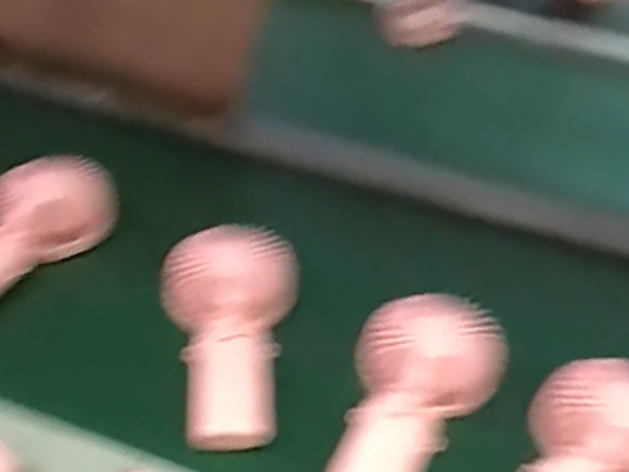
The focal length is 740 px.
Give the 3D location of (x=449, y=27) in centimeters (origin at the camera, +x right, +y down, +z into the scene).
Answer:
(17.4, -26.8, 98.3)

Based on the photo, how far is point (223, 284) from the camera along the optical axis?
0.546 m

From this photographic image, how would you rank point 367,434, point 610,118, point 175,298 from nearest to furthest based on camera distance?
point 367,434
point 175,298
point 610,118

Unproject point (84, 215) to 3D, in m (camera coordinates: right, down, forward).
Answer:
(-0.190, -0.016, 0.600)

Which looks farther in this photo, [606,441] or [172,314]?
[172,314]

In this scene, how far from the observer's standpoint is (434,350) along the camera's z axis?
52.0cm

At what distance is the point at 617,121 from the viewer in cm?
110.8

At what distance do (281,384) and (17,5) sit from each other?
0.504m

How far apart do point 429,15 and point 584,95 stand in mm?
277

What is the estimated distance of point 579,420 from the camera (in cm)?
49.5

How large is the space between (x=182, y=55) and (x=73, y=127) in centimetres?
39.7

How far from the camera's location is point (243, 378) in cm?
50.9

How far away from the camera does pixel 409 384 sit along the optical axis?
1.669 ft

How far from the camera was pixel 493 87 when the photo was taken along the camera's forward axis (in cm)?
104.2

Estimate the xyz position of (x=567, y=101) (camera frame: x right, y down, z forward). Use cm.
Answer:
(35.7, -18.8, 108.0)

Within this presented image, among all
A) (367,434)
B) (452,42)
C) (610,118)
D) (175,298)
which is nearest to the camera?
(367,434)

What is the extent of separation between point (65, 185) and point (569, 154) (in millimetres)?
783

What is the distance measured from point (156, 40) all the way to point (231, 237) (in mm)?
693

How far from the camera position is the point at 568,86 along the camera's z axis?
1.071m

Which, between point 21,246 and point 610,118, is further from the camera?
point 610,118

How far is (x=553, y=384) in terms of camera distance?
1.725 ft

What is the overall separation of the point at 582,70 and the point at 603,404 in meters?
0.684

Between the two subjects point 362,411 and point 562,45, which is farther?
point 562,45
